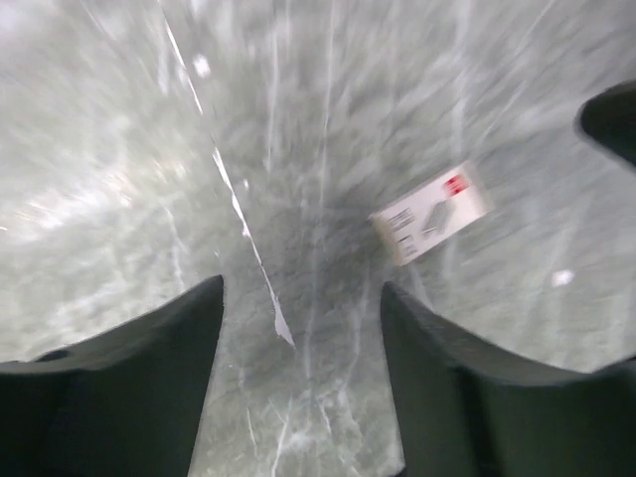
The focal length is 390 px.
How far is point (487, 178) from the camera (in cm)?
22.6
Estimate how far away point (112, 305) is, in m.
0.19
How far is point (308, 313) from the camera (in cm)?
21.4
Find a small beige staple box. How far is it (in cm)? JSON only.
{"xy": [442, 206], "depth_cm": 20.3}
